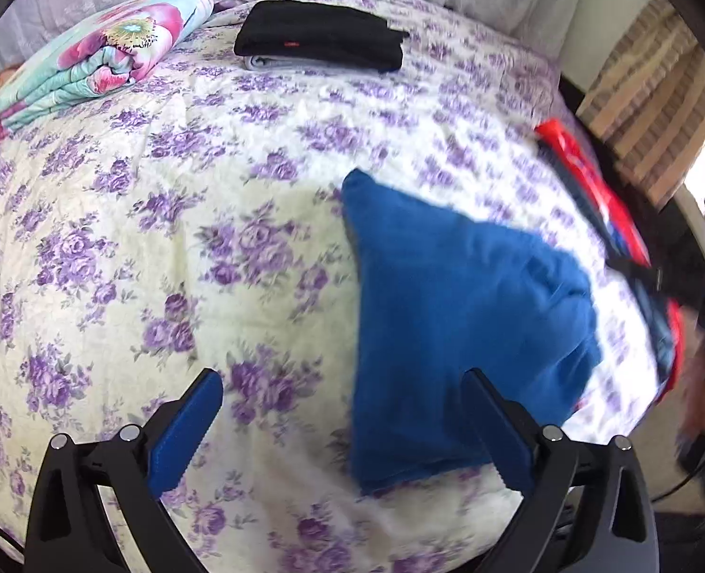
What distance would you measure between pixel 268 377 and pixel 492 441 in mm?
120

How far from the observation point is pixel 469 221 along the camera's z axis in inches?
6.49

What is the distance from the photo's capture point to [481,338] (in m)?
0.141

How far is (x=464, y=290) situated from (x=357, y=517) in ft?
0.435

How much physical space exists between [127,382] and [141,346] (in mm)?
25

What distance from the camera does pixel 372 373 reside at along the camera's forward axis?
135mm

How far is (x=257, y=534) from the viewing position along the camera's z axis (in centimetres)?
10.3

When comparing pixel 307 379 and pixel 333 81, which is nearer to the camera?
pixel 307 379

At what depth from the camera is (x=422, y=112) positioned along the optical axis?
1.156 feet

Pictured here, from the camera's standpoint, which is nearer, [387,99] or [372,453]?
[372,453]

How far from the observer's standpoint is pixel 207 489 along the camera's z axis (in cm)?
11.0

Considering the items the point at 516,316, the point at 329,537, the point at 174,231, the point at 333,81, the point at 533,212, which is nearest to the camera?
the point at 329,537

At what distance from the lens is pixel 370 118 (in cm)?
30.3

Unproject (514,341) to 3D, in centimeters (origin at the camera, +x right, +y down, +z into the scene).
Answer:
(9.3, 3.1, 14.6)

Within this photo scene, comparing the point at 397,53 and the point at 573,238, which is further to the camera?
the point at 397,53

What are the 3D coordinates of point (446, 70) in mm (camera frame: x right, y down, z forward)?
(212, -476, 490)

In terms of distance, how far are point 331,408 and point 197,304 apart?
0.335 feet

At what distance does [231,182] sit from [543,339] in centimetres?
25.4

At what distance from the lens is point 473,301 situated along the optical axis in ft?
0.476

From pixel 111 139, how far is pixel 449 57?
2.203 feet

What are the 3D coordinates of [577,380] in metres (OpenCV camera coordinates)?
(0.159, 0.065, 0.153)

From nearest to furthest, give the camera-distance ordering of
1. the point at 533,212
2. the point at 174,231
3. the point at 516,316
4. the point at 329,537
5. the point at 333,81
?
the point at 329,537 → the point at 516,316 → the point at 174,231 → the point at 533,212 → the point at 333,81

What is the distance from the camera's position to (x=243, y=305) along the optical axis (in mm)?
169
